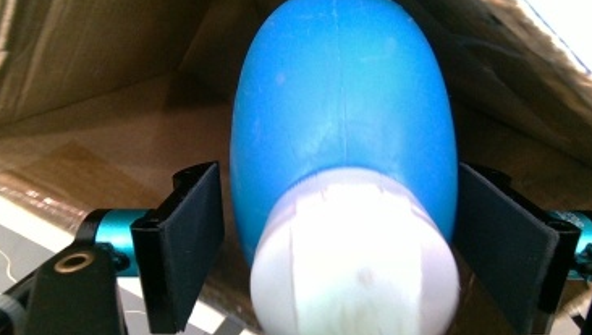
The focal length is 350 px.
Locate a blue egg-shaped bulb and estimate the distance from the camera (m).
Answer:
(342, 106), 0.072 m

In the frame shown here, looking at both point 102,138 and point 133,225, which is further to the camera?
point 102,138

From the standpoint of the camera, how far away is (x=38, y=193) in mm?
87

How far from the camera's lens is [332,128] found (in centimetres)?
7.1

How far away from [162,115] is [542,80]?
0.470 feet

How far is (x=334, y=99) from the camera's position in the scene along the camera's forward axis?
72 mm

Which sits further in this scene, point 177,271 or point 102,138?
point 102,138

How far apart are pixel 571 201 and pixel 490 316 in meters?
0.05

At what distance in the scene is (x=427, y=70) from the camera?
7.9 cm

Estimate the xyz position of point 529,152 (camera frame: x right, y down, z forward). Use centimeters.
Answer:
(9.0, -0.6, 13.2)

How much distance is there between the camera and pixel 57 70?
0.346 feet

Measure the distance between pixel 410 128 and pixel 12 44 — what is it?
3.58 inches

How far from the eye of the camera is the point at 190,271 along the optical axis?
0.08 metres

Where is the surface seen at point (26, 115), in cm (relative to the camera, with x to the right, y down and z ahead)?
(-7.8, -1.5, 10.4)

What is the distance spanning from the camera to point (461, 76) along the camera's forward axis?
5.38 inches

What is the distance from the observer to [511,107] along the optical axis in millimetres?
121

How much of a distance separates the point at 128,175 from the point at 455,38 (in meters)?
0.10
